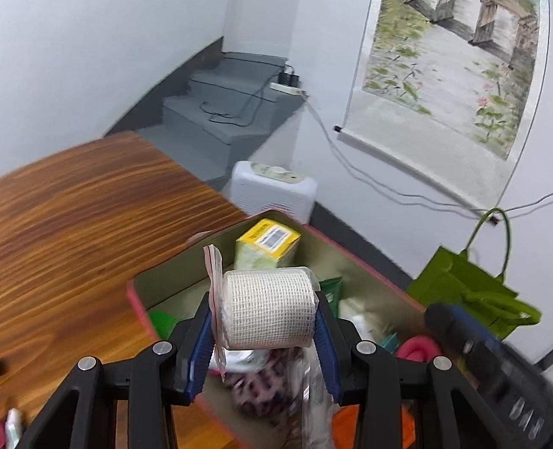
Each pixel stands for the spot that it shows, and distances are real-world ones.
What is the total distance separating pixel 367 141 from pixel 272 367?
1043 mm

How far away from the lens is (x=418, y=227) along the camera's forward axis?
99.3 centimetres

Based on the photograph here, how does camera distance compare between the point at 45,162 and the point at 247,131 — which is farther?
the point at 247,131

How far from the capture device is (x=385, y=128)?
3.117 feet

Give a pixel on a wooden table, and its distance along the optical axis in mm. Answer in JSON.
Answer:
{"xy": [49, 238], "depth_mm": 259}

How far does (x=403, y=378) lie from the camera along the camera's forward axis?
0.205ft

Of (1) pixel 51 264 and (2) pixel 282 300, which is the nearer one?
(2) pixel 282 300

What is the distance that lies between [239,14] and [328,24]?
0.871m

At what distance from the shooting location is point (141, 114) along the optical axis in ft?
5.045

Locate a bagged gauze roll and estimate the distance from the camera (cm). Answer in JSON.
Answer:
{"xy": [267, 310], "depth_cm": 9.8}

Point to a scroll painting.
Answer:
[456,30]

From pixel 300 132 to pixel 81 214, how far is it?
1.200m

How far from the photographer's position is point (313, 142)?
4.215 feet

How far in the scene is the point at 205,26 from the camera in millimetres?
1426

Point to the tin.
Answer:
(138, 297)

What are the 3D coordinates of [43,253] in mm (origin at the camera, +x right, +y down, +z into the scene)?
(-302, 36, 237)

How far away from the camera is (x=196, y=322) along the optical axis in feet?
0.295

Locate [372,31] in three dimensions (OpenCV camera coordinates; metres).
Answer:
(0.402, -0.788, 0.798)

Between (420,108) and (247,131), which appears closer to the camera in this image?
(420,108)

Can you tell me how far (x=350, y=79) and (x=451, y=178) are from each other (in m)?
0.604

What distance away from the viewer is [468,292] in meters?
0.400
